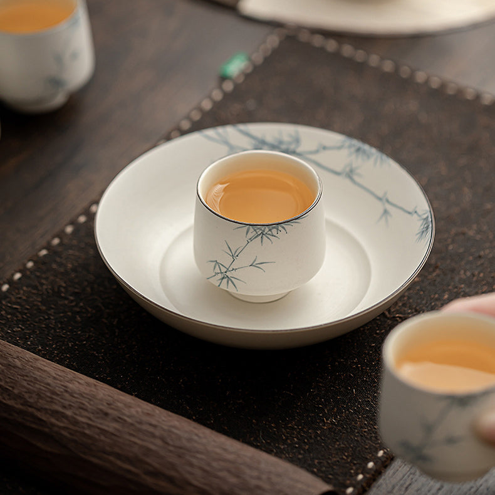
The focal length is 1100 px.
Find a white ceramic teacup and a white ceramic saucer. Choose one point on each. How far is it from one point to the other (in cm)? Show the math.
White ceramic teacup: pixel (261, 242), depth ~ 46.0 cm
White ceramic saucer: pixel (305, 314), depth ~ 48.8 cm
Difference across the image ~ 3.7 cm
Depth difference = 48.8 - 46.0 = 2.8 cm
Straight-line distance = sqrt(difference across the image**2 + depth difference**2) = sqrt(3.7**2 + 2.8**2) = 4.6 cm
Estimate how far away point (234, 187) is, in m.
0.491
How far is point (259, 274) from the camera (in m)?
0.468
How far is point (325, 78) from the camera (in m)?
0.653
